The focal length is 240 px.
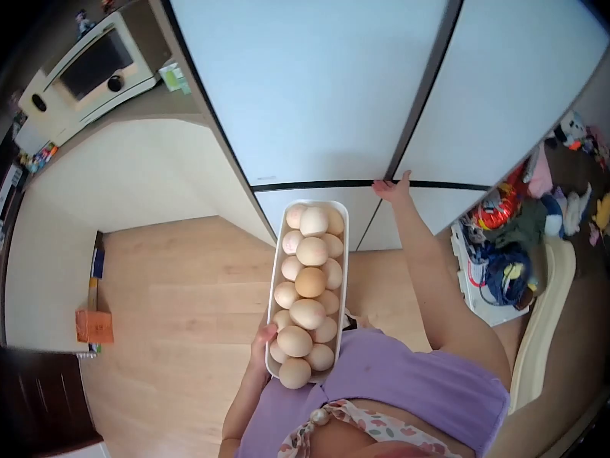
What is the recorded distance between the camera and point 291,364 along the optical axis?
27.3 cm

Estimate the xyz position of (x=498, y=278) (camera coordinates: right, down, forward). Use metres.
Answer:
(0.947, 0.225, 0.839)

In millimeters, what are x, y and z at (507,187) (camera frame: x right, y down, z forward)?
(837, -197, 700)

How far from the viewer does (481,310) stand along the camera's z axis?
2.803ft

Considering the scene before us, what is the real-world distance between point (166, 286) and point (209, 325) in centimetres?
42.1

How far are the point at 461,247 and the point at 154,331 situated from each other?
1.934m

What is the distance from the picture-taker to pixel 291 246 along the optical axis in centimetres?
34.8

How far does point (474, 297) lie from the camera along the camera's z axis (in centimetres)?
89.0

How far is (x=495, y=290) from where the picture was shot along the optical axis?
0.833m

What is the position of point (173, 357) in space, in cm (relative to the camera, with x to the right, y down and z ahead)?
(-89.5, 82.8, 120.9)

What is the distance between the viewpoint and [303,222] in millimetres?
336

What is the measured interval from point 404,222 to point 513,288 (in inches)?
38.35

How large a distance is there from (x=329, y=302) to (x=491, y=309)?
106.1cm

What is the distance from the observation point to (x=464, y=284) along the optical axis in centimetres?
95.5

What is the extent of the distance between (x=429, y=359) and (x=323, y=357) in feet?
0.482

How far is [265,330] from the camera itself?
30.1cm

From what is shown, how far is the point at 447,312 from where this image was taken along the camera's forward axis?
25.5cm
